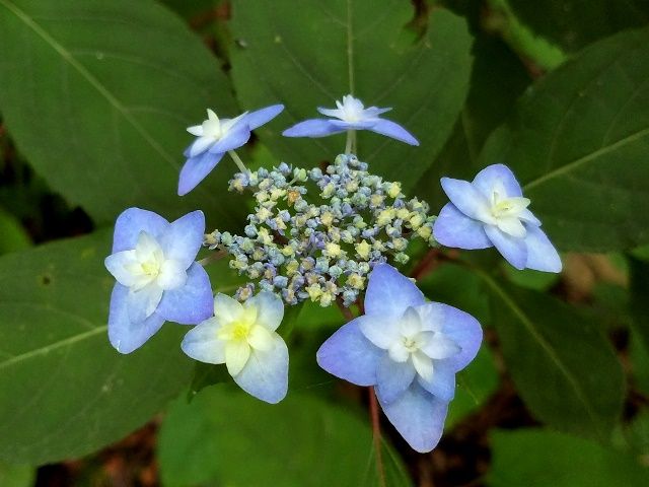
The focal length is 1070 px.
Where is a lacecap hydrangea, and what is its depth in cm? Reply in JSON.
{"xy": [321, 268], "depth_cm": 24.2}
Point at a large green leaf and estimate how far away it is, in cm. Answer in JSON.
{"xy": [557, 360], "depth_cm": 32.8}
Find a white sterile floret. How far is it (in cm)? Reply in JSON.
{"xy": [244, 344], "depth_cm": 23.8}
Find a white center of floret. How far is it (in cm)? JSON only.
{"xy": [420, 344], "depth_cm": 22.8}
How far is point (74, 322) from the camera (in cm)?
30.8
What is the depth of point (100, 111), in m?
0.325
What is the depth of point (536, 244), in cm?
25.2
